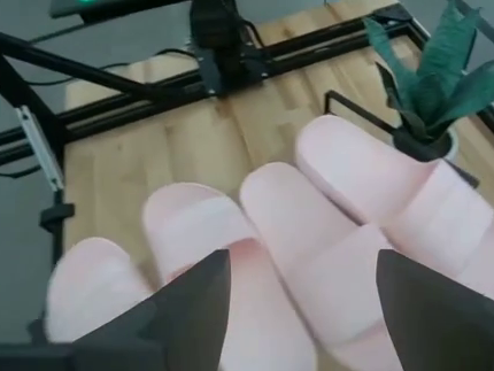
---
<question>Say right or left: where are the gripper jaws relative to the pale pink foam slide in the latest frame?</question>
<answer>Left.</answer>
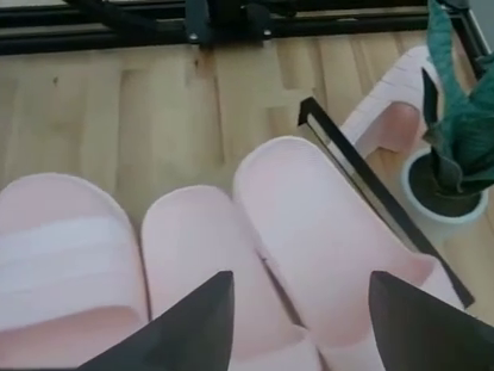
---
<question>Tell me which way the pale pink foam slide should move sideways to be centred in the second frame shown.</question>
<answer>Right.</answer>
